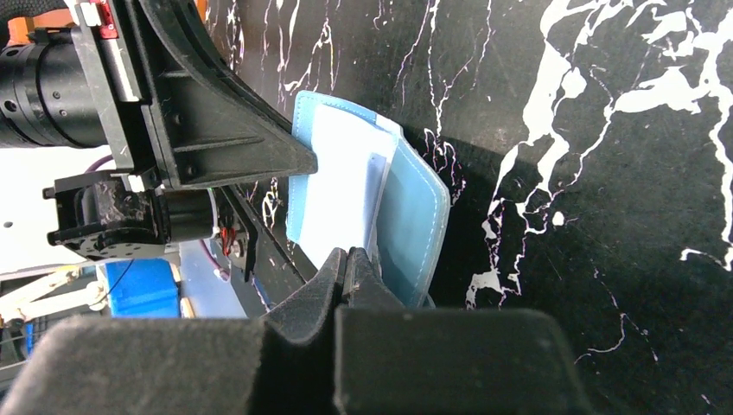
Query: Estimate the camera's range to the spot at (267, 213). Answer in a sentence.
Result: It's roughly 33.5 cm from the lens.
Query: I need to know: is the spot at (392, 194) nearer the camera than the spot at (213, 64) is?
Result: yes
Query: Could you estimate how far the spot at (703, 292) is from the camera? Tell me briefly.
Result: Close to 9.7 cm.
